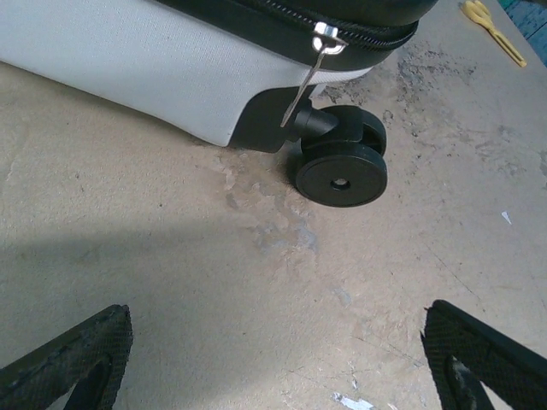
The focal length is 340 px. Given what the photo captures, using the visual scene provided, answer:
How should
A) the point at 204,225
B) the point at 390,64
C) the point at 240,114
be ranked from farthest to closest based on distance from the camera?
the point at 390,64 → the point at 204,225 → the point at 240,114

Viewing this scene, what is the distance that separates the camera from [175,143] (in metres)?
0.211

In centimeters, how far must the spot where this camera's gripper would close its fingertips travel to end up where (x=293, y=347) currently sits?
10.0

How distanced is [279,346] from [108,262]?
3.92 inches

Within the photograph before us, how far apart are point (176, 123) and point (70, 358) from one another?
0.437ft

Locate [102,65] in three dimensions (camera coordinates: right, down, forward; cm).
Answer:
(-7.8, -6.4, 15.0)

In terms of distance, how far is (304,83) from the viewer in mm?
136

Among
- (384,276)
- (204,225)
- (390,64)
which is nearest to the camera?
(204,225)

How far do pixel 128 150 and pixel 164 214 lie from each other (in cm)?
4.5

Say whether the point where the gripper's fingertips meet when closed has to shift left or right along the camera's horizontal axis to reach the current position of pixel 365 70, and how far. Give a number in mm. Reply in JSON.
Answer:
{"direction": "right", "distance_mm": 37}

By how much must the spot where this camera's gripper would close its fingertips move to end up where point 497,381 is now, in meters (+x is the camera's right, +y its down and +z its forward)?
(0.043, 0.001, -0.031)

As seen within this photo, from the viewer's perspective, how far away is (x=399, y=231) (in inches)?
10.03

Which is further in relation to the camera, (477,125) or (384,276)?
(477,125)

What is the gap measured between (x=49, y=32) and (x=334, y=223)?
0.613 ft

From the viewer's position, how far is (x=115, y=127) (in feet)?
0.654

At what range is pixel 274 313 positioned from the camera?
7.42 inches

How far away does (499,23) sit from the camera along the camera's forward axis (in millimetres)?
556

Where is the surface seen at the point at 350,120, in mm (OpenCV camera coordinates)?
(43, -49, 191)

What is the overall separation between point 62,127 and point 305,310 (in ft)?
0.572

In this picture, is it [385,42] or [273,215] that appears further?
[273,215]

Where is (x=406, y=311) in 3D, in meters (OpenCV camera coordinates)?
(0.089, 0.072, 0.224)

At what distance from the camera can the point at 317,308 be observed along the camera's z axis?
200 millimetres

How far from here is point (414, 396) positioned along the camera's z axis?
0.199m

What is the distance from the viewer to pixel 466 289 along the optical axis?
25.6cm

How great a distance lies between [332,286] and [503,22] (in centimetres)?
62.2

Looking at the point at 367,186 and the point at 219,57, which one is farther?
the point at 367,186

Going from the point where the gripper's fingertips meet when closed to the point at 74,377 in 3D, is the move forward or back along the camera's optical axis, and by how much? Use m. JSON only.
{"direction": "back", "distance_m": 0.025}
